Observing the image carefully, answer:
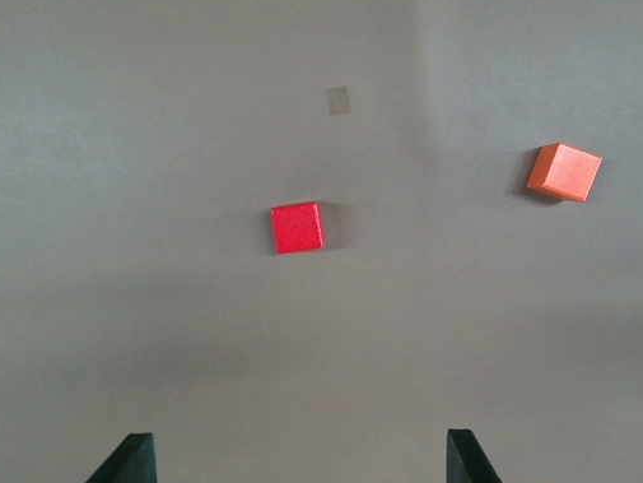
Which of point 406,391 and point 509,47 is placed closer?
point 509,47

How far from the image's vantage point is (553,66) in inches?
21.23

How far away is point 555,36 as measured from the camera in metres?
0.535

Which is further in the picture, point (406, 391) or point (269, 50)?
point (406, 391)

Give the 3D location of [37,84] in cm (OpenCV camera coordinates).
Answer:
(-32.0, -17.6, 56.5)

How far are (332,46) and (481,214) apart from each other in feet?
0.826

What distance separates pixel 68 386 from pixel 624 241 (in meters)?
0.689

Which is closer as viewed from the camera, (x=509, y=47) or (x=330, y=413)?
(x=509, y=47)

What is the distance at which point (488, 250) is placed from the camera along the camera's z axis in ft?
1.859

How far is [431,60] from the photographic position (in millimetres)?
544

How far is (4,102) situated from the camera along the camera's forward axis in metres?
0.569

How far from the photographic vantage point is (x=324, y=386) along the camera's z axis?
595 mm

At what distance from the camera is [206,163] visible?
0.568 metres

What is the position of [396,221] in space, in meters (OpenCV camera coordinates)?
(0.087, -0.023, 0.567)

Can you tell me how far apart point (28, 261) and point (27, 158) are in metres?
0.121

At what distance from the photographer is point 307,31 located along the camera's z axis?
546 mm

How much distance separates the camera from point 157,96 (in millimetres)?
561

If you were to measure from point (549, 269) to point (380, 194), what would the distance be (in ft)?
0.712

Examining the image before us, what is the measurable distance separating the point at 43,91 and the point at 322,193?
1.099ft

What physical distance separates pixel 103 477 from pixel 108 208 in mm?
506

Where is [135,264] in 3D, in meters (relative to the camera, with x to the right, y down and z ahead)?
(-0.219, 0.027, 0.586)
